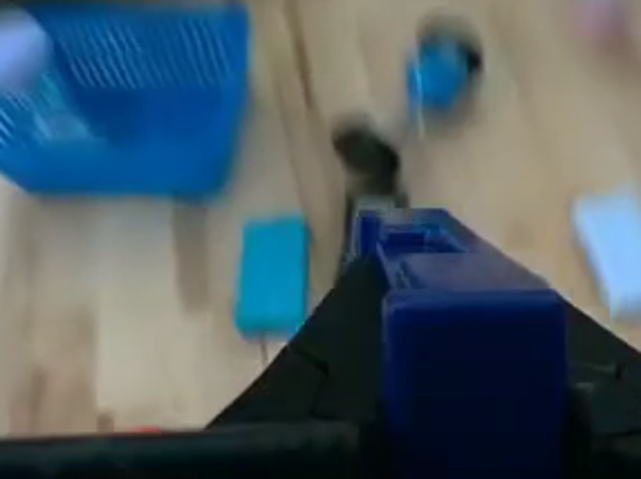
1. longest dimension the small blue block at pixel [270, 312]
~6.4cm
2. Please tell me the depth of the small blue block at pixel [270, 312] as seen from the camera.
~36.7cm
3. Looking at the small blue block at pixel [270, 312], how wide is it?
~3.6cm
